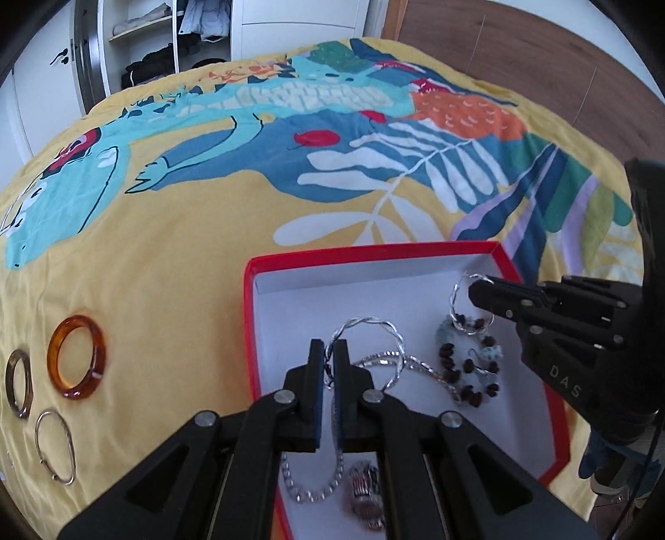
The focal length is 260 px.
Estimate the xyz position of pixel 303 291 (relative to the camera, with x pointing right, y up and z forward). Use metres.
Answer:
(-0.018, -0.008, 0.180)

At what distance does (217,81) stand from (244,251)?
25.60 inches

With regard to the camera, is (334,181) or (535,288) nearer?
(535,288)

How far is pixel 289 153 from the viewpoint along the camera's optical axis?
0.900 feet

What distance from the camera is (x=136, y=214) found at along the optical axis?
20.4 centimetres

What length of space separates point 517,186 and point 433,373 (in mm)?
327

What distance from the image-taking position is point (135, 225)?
197 millimetres

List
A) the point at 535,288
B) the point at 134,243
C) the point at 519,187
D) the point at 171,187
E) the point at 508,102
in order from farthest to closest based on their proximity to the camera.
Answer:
the point at 508,102
the point at 519,187
the point at 171,187
the point at 134,243
the point at 535,288

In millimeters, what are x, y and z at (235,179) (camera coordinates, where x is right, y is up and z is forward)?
(-97, 104, 235)

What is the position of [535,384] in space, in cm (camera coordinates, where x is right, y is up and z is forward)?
(16.5, -8.3, 14.1)

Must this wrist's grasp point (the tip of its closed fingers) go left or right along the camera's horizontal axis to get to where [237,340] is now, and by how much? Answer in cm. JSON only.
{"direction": "left", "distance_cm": 6.0}

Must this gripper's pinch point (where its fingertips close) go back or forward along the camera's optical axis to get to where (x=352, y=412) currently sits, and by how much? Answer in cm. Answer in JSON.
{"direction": "back", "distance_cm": 5.7}

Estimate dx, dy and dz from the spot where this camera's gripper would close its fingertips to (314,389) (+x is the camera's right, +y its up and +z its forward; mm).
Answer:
(-5, -3, -48)

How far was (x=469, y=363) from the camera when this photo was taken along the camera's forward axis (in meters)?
0.161

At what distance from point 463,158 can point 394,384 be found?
35.0cm

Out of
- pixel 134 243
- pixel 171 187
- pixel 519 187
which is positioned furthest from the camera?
pixel 519 187

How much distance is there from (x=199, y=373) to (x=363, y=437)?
122 millimetres

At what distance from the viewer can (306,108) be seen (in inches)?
14.36

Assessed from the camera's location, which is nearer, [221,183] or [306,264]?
[306,264]

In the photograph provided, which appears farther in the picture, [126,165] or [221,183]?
[126,165]

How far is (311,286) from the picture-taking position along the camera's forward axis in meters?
0.180

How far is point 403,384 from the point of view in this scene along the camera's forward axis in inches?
6.09

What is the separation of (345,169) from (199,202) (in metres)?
0.157

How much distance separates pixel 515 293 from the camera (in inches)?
4.76

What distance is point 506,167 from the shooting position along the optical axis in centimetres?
31.4

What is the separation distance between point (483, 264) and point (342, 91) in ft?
1.601

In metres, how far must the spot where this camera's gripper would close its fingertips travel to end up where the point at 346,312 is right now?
0.050
